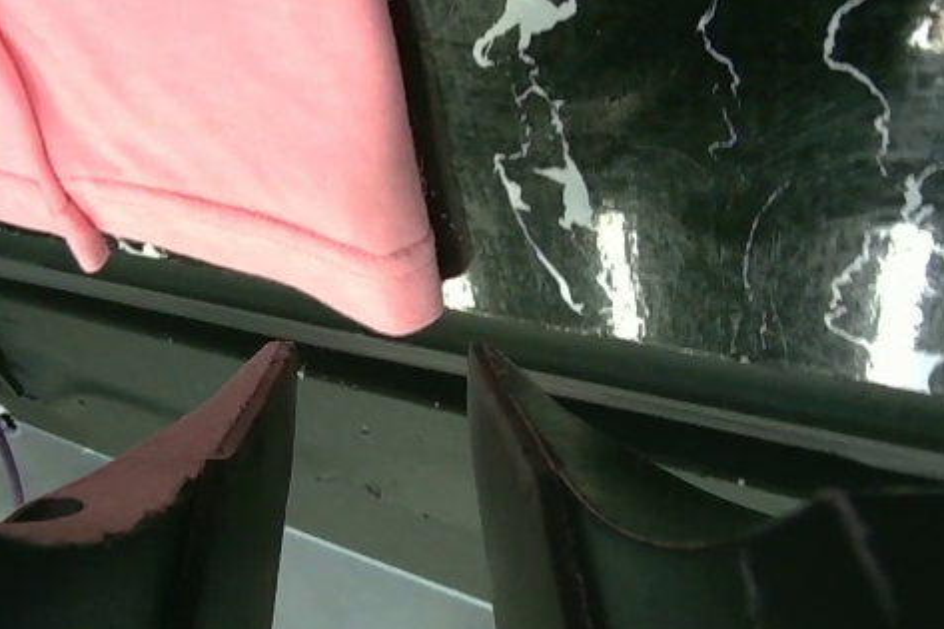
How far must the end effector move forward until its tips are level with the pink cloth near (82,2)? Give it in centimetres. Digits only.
9
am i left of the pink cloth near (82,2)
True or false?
false
